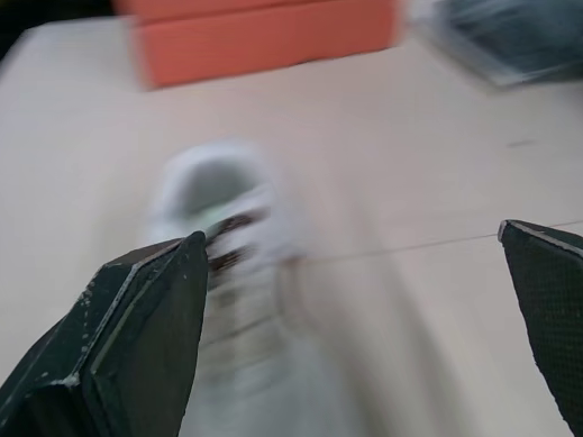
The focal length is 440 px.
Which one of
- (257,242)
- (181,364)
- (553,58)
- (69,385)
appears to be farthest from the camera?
(553,58)

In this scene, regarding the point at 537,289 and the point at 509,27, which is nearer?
the point at 537,289

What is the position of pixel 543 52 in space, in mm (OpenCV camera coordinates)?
(215, -142, 366)

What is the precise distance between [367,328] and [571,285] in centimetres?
13.2

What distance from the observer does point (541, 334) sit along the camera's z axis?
83 millimetres

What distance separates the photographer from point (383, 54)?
41.9 centimetres

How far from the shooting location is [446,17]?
1.437ft

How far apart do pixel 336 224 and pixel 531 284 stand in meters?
0.162

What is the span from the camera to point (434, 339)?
7.49 inches

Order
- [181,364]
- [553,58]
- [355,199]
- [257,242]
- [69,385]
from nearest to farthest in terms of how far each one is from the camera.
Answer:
1. [69,385]
2. [181,364]
3. [257,242]
4. [355,199]
5. [553,58]

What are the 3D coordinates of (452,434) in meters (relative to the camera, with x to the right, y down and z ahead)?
(0.059, 0.079, 0.159)

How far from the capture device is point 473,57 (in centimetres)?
37.5

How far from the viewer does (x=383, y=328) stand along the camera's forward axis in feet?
0.646

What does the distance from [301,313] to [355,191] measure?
0.301 ft

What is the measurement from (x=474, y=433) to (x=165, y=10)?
33.7cm

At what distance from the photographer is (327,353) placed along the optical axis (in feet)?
0.618

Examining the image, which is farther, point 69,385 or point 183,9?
point 183,9

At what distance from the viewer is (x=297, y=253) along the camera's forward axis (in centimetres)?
23.1

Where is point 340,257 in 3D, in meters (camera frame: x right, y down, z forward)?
(0.026, 0.020, 0.228)

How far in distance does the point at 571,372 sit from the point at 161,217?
0.591 ft

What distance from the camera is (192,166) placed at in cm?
22.5

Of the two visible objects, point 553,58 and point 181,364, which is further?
point 553,58

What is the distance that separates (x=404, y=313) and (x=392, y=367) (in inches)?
1.10
